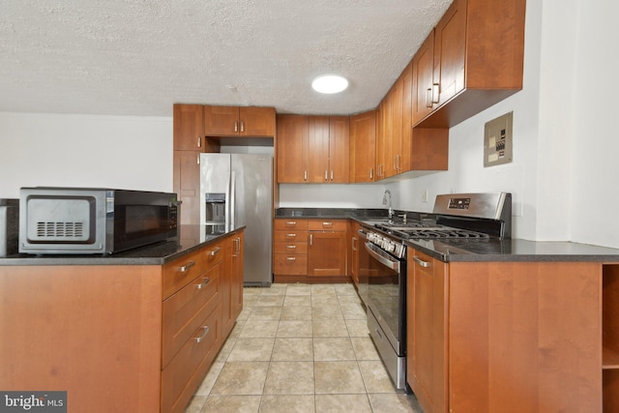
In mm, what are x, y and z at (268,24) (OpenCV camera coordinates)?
(-290, -1282, 1731)

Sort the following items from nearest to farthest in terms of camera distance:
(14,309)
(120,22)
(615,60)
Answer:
(14,309) → (615,60) → (120,22)

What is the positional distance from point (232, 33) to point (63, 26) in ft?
4.05

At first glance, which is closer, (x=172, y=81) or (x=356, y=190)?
(x=172, y=81)

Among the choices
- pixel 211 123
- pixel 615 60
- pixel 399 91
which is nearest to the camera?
pixel 615 60

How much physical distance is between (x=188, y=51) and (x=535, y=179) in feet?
8.66

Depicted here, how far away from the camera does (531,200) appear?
53.8 inches

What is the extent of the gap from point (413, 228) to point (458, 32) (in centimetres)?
123

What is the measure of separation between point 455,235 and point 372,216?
2.44 metres

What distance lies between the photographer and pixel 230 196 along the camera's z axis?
10.2ft

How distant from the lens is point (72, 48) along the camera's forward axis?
2062 millimetres

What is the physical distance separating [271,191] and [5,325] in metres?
2.46

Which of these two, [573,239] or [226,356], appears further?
[226,356]

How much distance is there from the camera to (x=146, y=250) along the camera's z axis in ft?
3.60

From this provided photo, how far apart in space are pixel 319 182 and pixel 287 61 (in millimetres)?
1741

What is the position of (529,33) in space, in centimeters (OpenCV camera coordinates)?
(122, -96, 136)

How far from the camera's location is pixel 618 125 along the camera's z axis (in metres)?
1.13

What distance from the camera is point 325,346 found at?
6.18ft

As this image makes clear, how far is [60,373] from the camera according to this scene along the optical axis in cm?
97

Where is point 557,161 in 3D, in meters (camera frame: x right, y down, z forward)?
(1.34, -0.25, 1.33)

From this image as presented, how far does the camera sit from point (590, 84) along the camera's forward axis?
1246 millimetres

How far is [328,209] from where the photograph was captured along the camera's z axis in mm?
3922

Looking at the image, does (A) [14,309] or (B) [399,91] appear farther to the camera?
(B) [399,91]
